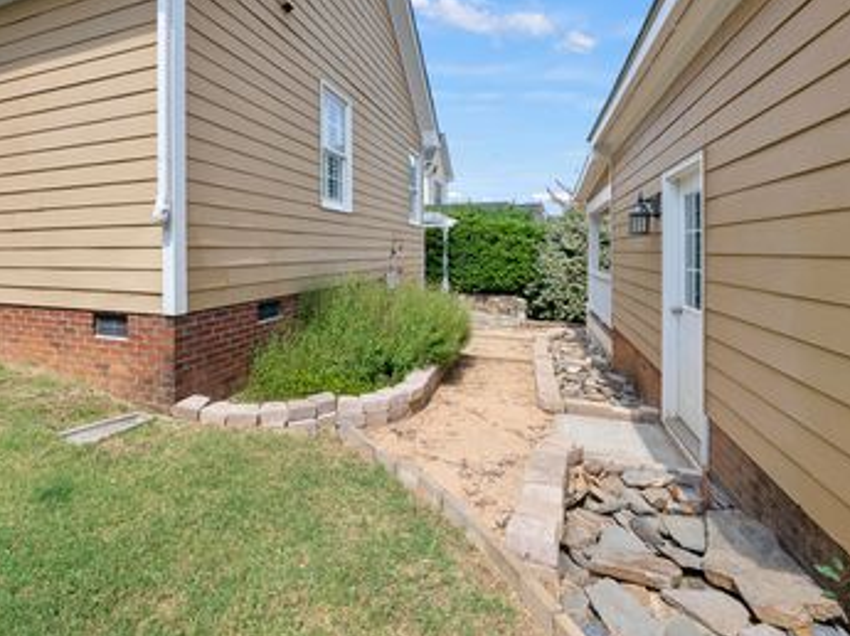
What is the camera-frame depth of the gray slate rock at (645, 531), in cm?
314.0
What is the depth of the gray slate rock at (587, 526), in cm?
317.4
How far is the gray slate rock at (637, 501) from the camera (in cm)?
347.5
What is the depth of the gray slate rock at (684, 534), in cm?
306.2
